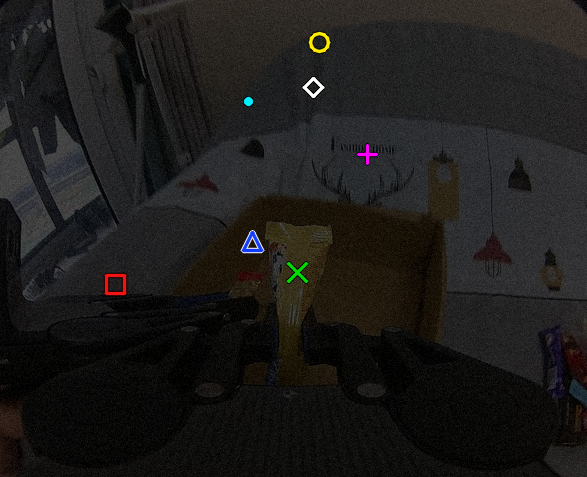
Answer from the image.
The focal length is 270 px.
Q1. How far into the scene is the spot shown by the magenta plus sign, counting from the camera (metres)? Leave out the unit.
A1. 0.478

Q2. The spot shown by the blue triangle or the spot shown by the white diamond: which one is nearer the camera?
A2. spot shown by the blue triangle

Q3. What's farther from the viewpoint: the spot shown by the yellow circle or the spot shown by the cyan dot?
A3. spot shown by the cyan dot

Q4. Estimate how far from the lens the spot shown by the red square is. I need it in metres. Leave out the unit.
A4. 0.286

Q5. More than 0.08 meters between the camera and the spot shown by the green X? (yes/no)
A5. Yes

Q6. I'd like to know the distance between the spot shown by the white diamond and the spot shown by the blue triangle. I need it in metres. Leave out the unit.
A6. 0.374

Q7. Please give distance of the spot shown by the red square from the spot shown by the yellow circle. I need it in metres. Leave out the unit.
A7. 0.650

